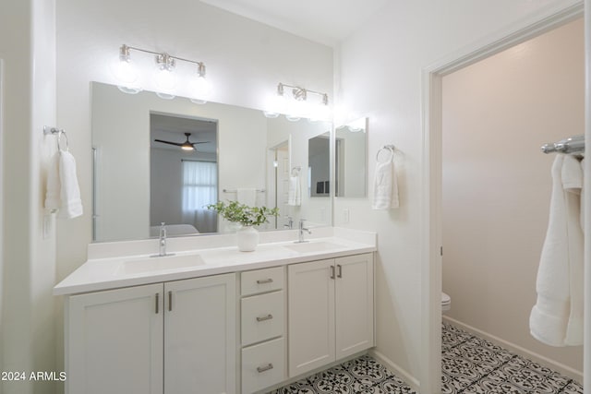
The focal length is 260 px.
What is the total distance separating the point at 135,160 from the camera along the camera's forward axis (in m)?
1.69

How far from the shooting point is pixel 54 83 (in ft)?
4.83

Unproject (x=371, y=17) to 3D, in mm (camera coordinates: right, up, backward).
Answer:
(623, 1464, -2107)

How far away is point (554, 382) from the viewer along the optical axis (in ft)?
5.58

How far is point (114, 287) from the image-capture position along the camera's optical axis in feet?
3.92

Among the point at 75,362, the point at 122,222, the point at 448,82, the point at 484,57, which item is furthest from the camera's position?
the point at 448,82

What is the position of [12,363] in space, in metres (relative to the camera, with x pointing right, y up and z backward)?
(-1.27, -0.74, -1.15)

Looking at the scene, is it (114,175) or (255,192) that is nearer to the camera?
(114,175)

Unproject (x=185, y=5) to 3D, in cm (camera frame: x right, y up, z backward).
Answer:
(-80, 139, -187)

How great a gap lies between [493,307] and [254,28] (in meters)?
3.08

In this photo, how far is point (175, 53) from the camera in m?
1.84

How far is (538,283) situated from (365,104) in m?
1.81

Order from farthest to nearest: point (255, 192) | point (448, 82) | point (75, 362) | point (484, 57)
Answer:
point (448, 82)
point (255, 192)
point (484, 57)
point (75, 362)

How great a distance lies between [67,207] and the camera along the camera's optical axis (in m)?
1.29

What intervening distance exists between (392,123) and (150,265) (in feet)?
6.25

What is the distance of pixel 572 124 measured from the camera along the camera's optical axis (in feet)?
5.74

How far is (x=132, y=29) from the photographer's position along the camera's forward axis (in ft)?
5.60

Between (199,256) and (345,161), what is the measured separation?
1493 mm

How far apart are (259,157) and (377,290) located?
1420 mm

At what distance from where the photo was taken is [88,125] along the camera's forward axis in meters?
1.58

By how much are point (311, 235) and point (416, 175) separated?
1057 mm

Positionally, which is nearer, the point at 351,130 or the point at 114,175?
the point at 114,175

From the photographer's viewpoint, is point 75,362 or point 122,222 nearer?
point 75,362
